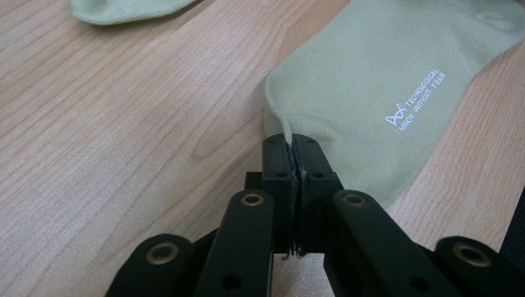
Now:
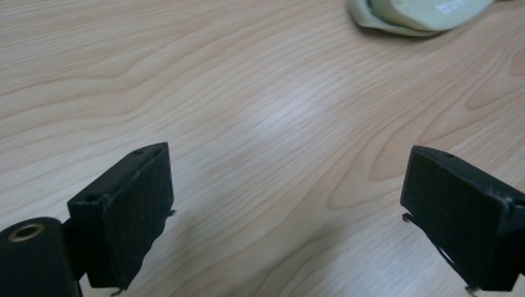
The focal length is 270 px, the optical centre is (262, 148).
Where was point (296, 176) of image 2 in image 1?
out of view
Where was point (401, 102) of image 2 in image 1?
[79, 189]
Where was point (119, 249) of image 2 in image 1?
on the gripper
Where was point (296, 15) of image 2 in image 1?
out of view
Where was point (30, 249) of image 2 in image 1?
on the gripper
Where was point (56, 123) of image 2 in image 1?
out of view
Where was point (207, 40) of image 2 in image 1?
out of view
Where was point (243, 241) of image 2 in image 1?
out of view
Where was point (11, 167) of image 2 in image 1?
out of view
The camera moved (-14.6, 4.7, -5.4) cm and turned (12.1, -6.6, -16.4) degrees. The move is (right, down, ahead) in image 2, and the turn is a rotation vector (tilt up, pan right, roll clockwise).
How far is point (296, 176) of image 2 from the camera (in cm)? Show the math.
Match in image 1: out of view, so can't triangulate
Depth ≈ 12.9 cm
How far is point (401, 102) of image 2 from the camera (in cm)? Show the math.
Match in image 1: (79, 189)
Lens distortion: small
Without the rotation = (79, 189) rotated by (-12.1, 6.6, 16.4) degrees = (104, 196)
Parallax in x = 104 − 401 = -297 px
Pixels from centre = 104 − 262 = -158 px
Depth = (focal length × move right − pixels from centre × move ahead) ÷ parallax = (270 × (-14.6) − (-158) × (-5.4)) ÷ (-297) = (-3942 − 853.2) ÷ (-297) = -4795.2 ÷ (-297) = 16.1 cm
